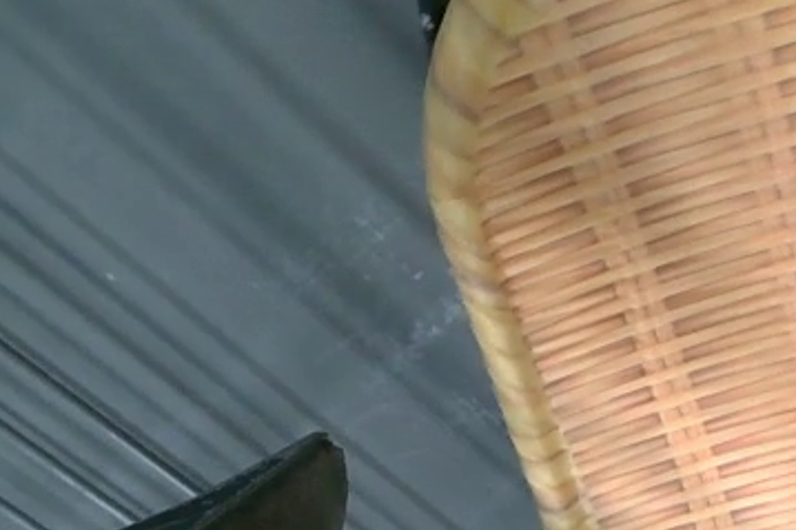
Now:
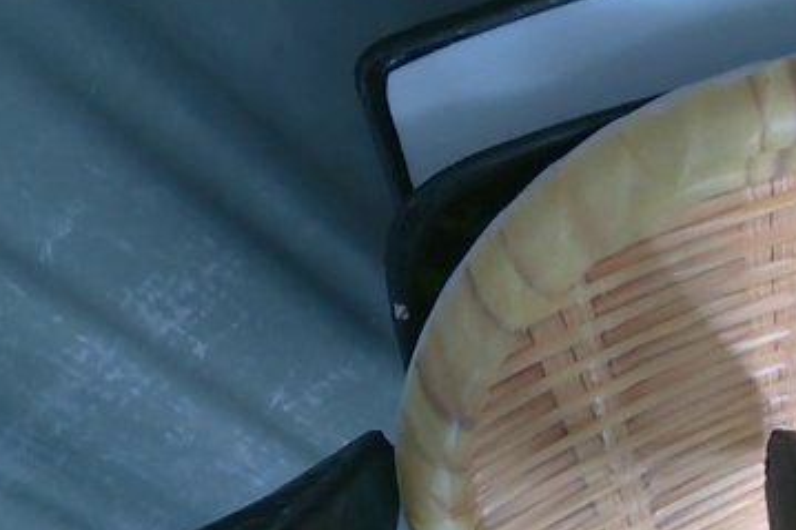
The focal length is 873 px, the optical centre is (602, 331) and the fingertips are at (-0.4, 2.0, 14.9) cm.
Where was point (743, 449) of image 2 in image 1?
[736, 206]
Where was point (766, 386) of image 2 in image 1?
[751, 142]
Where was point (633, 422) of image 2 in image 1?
[623, 154]
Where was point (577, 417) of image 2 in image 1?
[571, 138]
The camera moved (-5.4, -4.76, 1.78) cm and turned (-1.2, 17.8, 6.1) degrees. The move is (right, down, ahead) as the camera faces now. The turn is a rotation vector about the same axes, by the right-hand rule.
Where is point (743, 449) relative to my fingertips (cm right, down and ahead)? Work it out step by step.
Same point in image 1: (736, 206)
Lens distortion: small
With the camera's turn undone = (736, 206) rotated by (1.2, -17.8, -6.1) degrees = (448, 188)
Disparity in x = 448 - 743 = -295 px
Pixels from centre = 448 - 602 = -154 px
Depth = (focal length · move right - pixels from centre · move ahead) / disparity = (873 · (-5.4) - (-154) · 1.78) / (-295) = (-4714.2 - (-274.12)) / (-295) = -4440.08 / (-295) = 15.1 cm
Right of the camera = (x - centre x) · depth / focal length = (743 - 602) · 15.1 / 873 = 2.4 cm
Down from the camera = (y - centre y) · depth / focal length = (449 - 331) · 15.1 / 873 = 2.0 cm
From the fingertips = (right, down, depth) - fingertips = (2.4, 2.0, 15.1) - (-0.4, 2.0, 14.9) = (2.8, 0.0, 0.2) cm
Between the fingers? maybe
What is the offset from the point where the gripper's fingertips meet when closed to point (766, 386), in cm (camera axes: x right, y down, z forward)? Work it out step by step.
Same point in image 1: (751, 142)
Lens distortion: small
With the camera's turn undone = (751, 142) rotated by (1.2, -17.8, -6.1) degrees = (456, 123)
Disparity in x = 456 - 766 = -310 px
Pixels from centre = 456 - 602 = -146 px
Depth = (focal length · move right - pixels from centre · move ahead) / disparity = (873 · (-5.4) - (-146) · 1.78) / (-310) = (-4714.2 - (-259.88)) / (-310) = -4454.32 / (-310) = 14.4 cm
Right of the camera = (x - centre x) · depth / focal length = (766 - 602) · 14.4 / 873 = 2.7 cm
Down from the camera = (y - centre y) · depth / focal length = (386 - 331) · 14.4 / 873 = 0.9 cm
From the fingertips = (right, down, depth) - fingertips = (2.7, 0.9, 14.4) - (-0.4, 2.0, 14.9) = (3.1, -1.1, -0.5) cm
Between the fingers? maybe
